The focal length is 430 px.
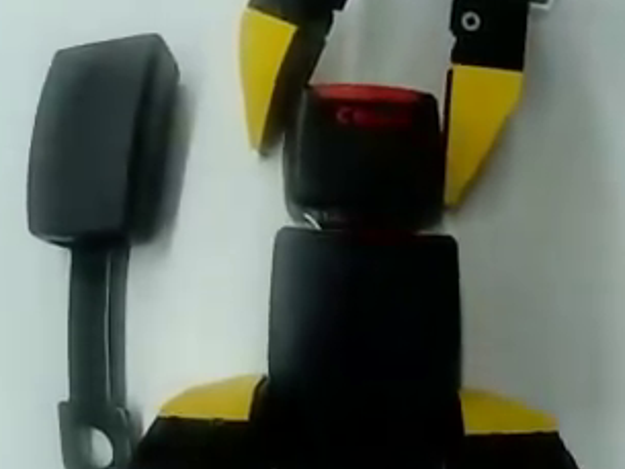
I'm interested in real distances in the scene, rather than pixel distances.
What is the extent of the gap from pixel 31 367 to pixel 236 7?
0.18 metres

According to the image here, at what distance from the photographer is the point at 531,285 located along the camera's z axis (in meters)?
0.14

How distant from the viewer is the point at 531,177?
0.504 feet

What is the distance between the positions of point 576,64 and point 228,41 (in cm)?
16.6

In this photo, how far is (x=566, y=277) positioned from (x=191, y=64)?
6.80 inches

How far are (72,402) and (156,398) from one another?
3.0cm

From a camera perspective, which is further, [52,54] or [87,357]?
[52,54]

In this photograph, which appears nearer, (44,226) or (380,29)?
(44,226)

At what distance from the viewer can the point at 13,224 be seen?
14.9 centimetres

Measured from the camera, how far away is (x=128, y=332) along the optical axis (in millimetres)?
137

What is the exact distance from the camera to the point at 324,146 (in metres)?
0.13

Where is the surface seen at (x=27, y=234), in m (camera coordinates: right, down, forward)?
(-0.114, 0.003, 0.148)

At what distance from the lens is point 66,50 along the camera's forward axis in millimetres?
143

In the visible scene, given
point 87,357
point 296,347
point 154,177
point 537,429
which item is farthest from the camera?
point 154,177

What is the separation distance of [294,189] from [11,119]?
145mm

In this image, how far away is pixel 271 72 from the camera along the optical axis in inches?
5.45

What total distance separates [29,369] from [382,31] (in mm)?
200

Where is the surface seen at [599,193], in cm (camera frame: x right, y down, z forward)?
(11.8, -1.4, 15.1)

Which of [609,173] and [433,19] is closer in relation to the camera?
[609,173]

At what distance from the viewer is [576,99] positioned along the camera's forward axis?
6.52 inches

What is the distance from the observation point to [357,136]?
0.430ft

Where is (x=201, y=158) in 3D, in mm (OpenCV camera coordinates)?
(-41, -27, 156)

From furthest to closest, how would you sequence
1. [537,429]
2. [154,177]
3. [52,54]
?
[52,54] → [154,177] → [537,429]
